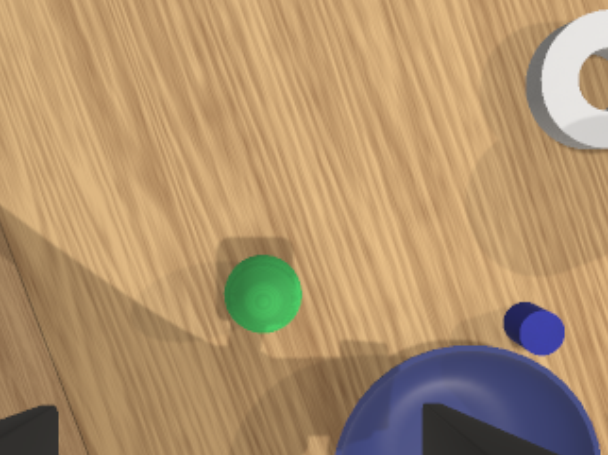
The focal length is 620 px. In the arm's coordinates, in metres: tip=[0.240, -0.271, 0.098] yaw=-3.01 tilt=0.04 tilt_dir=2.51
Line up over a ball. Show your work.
Ball: pixel (263, 293)
Spot straight below the gripper: (249, 304)
Error right in the image: about 0.007 m
Error up in the image: about 0.005 m
Image right, in the arm's axes = (cos(yaw), sin(yaw)) = (cos(-3.01), sin(-3.01)) = (-0.991, -0.131)
Image up, in the arm's axes = (-sin(yaw), cos(yaw)) = (0.131, -0.991)
Move = error right * image right + error up * image up = 0.007 * (-0.991, -0.131) + 0.005 * (0.131, -0.991) = (-0.006, -0.006) m
Goal = tip + move = (0.240, -0.271) + (-0.006, -0.006) = (0.234, -0.277) m
Distance to move = sqrt((-0.006)^2 + (-0.006)^2) = 0.008 m
Already lined up (within 0.02 m)? 0.008 < 0.02, so yes
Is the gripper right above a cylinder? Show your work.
Cylinder: pixel (533, 329)
Spot straight below the gripper: (249, 304)
Error right in the image: about 0.145 m
Error up in the image: about -0.018 m
Image right, in the arm's axes = (cos(yaw), sin(yaw)) = (cos(-3.01), sin(-3.01)) = (-0.991, -0.131)
Image up, in the arm's axes = (-sin(yaw), cos(yaw)) = (0.131, -0.991)
Move = error right * image right + error up * image up = 0.145 * (-0.991, -0.131) + (-0.018) * (0.131, -0.991) = (-0.146, -0.001) m
Goal = tip + move = (0.240, -0.271) + (-0.146, -0.001) = (0.094, -0.272) m
Distance to move = sqrt((-0.146)^2 + (-0.001)^2) = 0.146 m
Lined up (within 0.02 m)? 0.146 >= 0.02, so no
